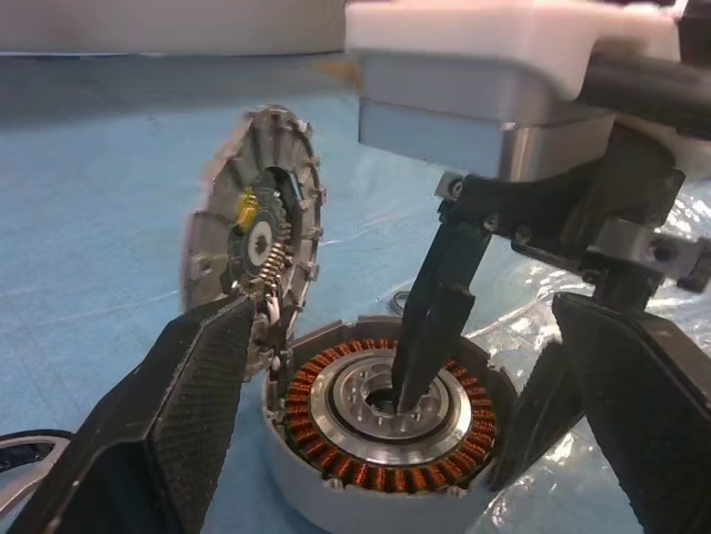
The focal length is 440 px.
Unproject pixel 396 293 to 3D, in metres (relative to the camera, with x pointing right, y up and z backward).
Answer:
(0.023, -0.012, -0.260)

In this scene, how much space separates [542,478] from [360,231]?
7.58 inches

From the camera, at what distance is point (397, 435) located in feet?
0.464

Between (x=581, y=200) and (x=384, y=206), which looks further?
(x=384, y=206)

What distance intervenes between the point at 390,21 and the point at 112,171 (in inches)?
11.30

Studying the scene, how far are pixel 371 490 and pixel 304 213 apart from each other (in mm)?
90

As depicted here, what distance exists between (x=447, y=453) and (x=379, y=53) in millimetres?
115

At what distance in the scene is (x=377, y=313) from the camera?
0.799ft

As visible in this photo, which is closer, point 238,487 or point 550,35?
point 550,35

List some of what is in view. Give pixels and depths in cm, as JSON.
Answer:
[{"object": "lid", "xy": [257, 238], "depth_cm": 13.6}]

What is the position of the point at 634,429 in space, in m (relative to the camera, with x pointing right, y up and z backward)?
(0.045, -0.026, -0.072)

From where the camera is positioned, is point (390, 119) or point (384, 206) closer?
point (390, 119)

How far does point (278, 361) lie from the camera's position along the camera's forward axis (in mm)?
154

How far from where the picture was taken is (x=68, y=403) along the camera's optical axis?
0.541 feet

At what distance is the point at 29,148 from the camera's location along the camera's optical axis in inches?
12.10

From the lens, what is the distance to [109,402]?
0.062 meters

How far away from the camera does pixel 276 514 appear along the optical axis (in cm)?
14.3

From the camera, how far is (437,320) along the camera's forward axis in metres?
0.141
